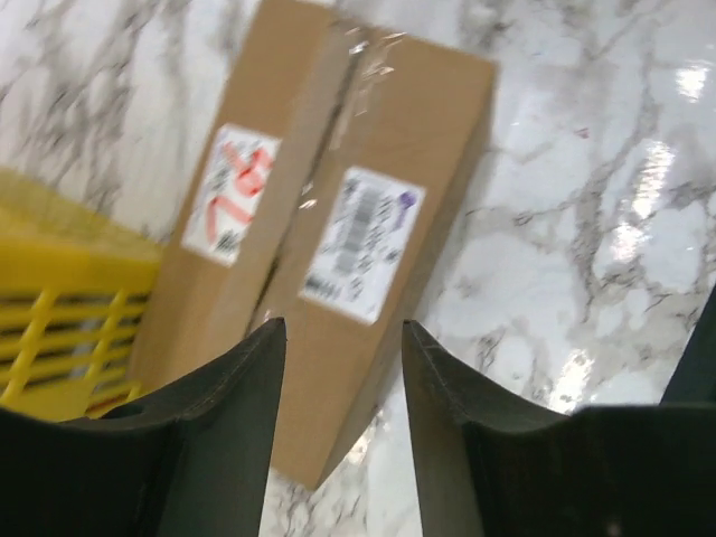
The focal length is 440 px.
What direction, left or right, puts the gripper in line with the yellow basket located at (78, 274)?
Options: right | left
left
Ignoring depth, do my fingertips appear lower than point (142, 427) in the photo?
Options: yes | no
no
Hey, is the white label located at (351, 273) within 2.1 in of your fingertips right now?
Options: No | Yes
No
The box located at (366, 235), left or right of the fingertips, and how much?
Right 0.4 in.
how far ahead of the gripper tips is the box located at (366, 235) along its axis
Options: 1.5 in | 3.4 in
3.4 in
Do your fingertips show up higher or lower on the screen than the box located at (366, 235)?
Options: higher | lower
lower
